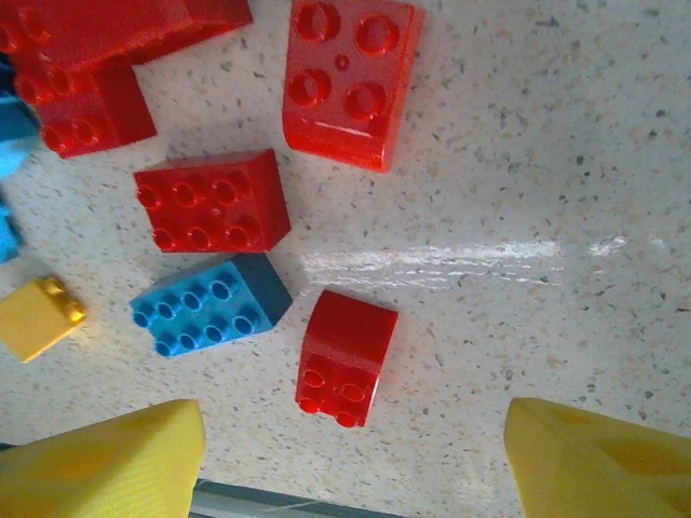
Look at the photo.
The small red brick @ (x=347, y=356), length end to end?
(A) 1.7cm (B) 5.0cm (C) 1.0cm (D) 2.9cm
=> B
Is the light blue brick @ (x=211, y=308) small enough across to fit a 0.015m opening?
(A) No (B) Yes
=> A
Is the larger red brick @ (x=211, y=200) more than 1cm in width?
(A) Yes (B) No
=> A
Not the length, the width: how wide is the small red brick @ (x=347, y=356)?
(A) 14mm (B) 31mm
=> B
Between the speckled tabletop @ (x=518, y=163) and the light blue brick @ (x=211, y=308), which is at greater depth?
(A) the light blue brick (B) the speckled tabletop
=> A
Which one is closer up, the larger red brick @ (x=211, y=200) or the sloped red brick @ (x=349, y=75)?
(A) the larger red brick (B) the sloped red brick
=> B
